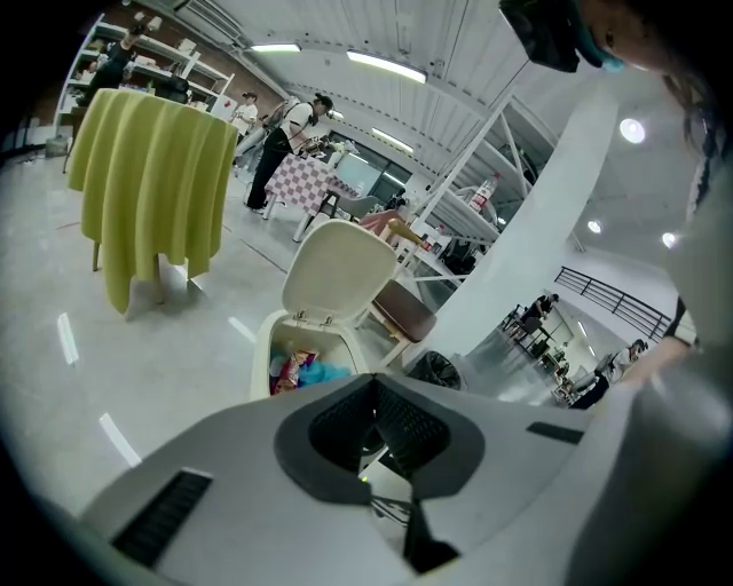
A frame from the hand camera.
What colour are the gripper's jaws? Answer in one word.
Black
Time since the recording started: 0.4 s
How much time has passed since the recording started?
0.4 seconds have passed since the recording started.
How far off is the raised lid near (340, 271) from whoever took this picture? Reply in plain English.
Roughly 0.3 m from the viewpoint.
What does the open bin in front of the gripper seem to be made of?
Plastic
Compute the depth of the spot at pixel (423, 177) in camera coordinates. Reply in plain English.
About 4.1 m from the camera.
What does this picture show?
A fisheye view over a gripper shows a large indoor workspace with an open bin, cloth-covered tables, shelves and several people.
